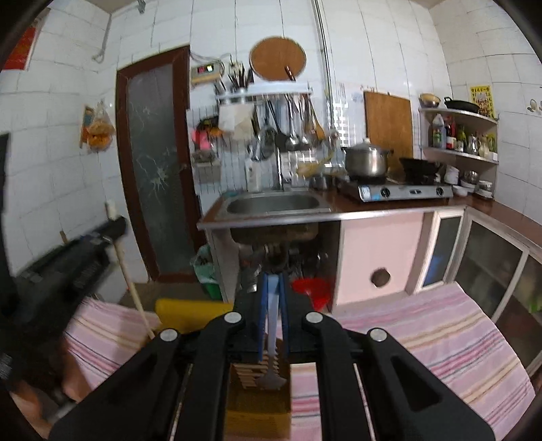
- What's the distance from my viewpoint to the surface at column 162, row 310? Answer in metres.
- 0.17 m
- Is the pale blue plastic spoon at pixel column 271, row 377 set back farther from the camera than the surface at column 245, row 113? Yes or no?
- no
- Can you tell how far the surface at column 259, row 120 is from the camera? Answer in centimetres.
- 119 cm
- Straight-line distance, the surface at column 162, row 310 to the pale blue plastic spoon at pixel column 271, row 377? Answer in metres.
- 0.12 m
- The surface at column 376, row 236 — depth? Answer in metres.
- 0.96 m
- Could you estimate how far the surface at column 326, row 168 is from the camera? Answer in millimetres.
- 1319 mm
